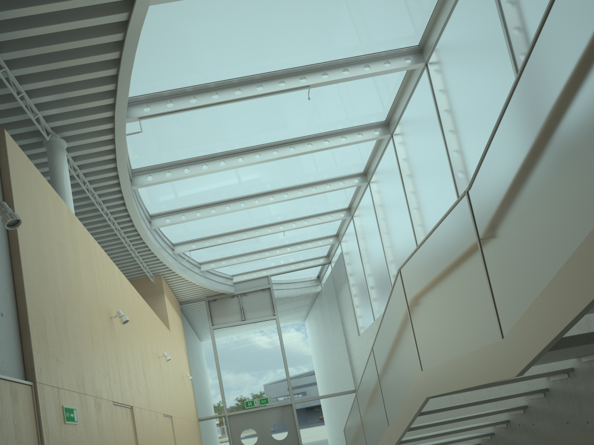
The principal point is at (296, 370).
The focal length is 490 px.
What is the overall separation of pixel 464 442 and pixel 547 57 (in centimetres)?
616

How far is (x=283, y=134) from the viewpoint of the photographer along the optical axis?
801cm

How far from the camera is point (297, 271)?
15.1 m

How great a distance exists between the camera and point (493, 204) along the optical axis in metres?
2.93

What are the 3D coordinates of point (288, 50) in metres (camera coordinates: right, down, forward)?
(-0.11, -4.00, 6.17)

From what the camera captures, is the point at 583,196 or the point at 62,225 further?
the point at 62,225

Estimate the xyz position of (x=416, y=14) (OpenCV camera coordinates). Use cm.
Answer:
(149, -443, 614)

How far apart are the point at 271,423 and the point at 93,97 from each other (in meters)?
10.2

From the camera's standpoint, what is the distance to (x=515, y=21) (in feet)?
15.8

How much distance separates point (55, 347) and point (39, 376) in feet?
1.70

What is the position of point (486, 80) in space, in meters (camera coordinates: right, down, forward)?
(2.11, -3.22, 5.48)

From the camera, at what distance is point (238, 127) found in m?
7.49

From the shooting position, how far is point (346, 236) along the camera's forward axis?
1281cm

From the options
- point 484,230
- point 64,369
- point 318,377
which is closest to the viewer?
point 484,230

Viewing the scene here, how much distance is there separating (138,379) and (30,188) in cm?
339

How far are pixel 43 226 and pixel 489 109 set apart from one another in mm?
4843

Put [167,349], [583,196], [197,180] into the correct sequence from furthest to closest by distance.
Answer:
[167,349]
[197,180]
[583,196]

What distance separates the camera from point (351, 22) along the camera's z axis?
5.98m

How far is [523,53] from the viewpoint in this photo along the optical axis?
4795 mm

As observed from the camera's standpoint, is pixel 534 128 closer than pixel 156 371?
Yes

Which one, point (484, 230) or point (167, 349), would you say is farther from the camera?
point (167, 349)

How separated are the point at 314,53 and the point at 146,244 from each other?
189 inches

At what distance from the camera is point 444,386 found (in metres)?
4.09
